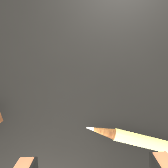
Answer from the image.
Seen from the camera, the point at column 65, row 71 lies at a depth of 5 in.
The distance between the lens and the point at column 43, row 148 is 6 in.
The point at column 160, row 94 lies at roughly 6 in from the camera.
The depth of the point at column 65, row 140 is 6 in.
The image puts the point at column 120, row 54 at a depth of 5 in.
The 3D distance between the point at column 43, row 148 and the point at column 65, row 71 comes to 2 in.
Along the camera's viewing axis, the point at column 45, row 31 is 5 in out.
